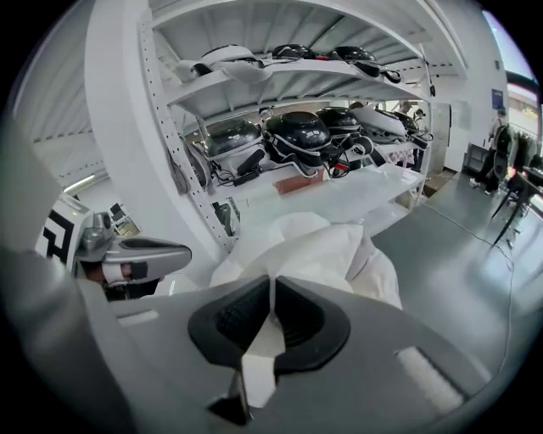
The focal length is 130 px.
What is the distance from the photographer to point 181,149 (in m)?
0.38

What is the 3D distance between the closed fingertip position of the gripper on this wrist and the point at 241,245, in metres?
0.44

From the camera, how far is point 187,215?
0.44m

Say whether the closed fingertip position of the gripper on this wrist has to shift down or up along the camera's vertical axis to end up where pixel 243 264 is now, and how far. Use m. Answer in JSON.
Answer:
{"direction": "down", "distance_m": 0.151}

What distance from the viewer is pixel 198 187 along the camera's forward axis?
17.97 inches

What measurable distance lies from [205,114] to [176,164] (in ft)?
1.91

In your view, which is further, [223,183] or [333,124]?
[333,124]

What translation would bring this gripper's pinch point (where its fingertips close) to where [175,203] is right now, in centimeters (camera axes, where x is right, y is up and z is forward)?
(-33.8, 9.4, 27.5)

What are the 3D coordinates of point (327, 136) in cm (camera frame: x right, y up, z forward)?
(22.7, 33.5, 47.9)

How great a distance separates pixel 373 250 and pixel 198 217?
83.4cm

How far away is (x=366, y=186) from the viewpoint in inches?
38.30

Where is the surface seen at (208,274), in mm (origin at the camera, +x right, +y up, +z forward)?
(-331, -299, 569)

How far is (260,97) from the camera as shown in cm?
65.7

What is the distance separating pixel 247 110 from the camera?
0.78 meters

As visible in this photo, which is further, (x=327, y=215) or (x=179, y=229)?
(x=327, y=215)

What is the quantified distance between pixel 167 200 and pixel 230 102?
2.206 feet

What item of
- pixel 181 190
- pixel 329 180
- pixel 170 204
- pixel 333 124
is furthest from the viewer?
pixel 329 180

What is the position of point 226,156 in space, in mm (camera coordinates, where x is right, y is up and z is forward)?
(-186, 230, 462)

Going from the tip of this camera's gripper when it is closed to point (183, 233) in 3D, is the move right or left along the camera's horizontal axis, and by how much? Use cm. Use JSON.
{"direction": "left", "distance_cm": 34.3}

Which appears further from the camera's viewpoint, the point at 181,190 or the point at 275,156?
the point at 275,156

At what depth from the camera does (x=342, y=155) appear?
1.653 ft

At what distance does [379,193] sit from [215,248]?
1202 millimetres

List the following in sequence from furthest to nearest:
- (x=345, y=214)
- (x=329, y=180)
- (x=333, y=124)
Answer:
1. (x=329, y=180)
2. (x=345, y=214)
3. (x=333, y=124)

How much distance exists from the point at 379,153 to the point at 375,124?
26.1 centimetres

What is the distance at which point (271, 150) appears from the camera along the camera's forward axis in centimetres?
55.1

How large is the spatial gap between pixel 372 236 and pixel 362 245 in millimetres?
598

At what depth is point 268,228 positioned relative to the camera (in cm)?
53.7
